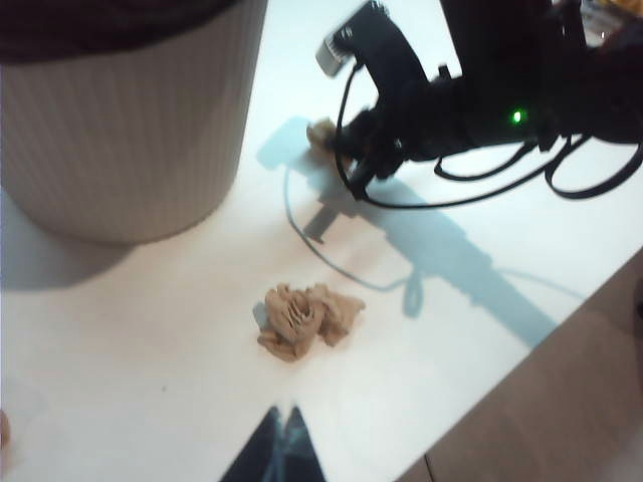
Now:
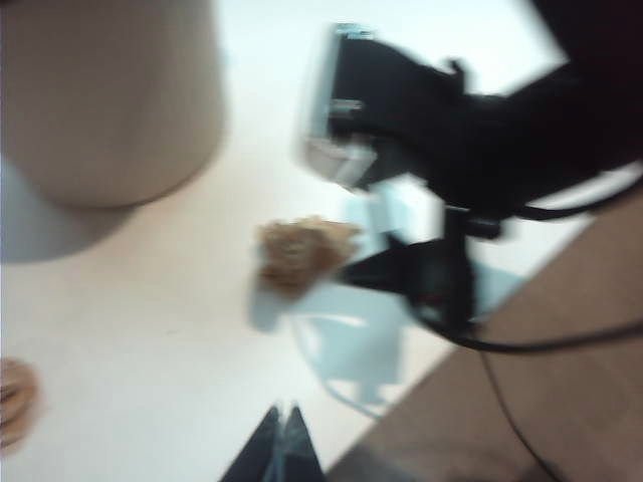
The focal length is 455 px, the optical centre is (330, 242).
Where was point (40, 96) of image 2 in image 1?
[91, 139]
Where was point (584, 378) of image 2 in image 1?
[502, 443]
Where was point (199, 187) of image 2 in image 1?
[206, 234]
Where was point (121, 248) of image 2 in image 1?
[117, 289]
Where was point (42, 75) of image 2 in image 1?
[103, 122]
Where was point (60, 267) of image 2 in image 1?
[47, 302]
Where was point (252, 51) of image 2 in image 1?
[270, 103]
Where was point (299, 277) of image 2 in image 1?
[302, 346]
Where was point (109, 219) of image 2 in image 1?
[106, 255]
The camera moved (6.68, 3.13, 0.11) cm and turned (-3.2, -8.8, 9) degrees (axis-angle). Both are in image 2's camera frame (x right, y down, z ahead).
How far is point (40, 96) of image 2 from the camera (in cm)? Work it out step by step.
Same point in image 1: (91, 139)
Lens distortion: small
With the camera's turn undone = (91, 139) rotated by (3.2, 8.8, -9) degrees = (158, 151)
Disparity in x = 158 - 40 = 118 px
Pixels from centre = 158 - 330 = -172 px
Depth = (focal length * move right - pixels from centre * move ahead) / disparity = (455 * 6.68 - (-172) * 0.11) / 118 = (3039.4 - (-18.92)) / 118 = 3058.32 / 118 = 25.9 cm
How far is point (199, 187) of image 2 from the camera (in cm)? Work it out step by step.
Same point in image 1: (206, 234)
Lens distortion: small
With the camera's turn undone = (206, 234) rotated by (3.2, 8.8, -9) degrees = (277, 223)
Disparity in x = 277 - 199 = 78 px
Pixels from centre = 277 - 330 = -53 px
Depth = (focal length * move right - pixels from centre * move ahead) / disparity = (455 * 6.68 - (-53) * 0.11) / 78 = (3039.4 - (-5.83)) / 78 = 3045.23 / 78 = 39.0 cm
